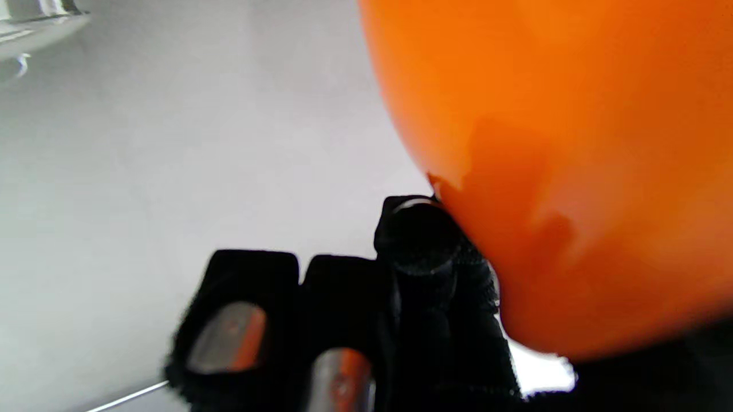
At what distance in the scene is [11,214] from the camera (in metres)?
0.20

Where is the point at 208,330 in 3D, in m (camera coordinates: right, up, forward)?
(-0.038, -0.029, 0.071)

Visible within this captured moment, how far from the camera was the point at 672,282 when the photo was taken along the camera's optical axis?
0.237 ft

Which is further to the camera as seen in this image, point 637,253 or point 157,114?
point 157,114

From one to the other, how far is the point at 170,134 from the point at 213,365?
219 mm

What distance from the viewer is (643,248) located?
0.07 metres

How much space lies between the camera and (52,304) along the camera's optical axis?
0.701 ft

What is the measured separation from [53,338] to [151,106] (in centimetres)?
17.7

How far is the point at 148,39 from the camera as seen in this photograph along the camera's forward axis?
8.72 inches

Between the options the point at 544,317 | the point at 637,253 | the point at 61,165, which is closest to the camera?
the point at 637,253

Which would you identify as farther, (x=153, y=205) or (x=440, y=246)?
(x=153, y=205)

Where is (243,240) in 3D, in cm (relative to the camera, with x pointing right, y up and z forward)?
(-10.5, -3.0, 25.0)

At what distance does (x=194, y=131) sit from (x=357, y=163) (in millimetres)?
129

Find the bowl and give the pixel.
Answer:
[572,143]

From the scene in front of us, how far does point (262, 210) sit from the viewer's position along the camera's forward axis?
0.832 feet

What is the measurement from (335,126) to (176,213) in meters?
0.14

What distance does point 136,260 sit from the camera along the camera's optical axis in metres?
0.23

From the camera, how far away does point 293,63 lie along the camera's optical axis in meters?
0.25
